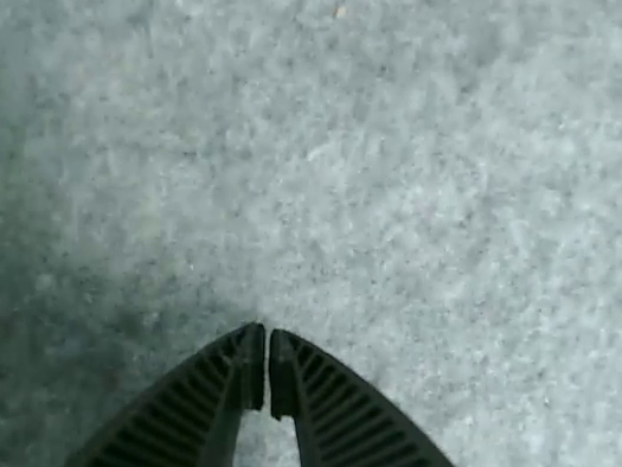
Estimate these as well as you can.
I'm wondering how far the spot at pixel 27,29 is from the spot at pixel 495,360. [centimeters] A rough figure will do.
15
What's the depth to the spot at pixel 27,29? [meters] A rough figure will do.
0.14
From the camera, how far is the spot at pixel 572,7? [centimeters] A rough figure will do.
15
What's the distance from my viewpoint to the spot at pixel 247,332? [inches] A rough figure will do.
5
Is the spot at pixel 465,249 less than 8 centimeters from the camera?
No
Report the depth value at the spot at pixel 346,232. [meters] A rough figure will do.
0.14
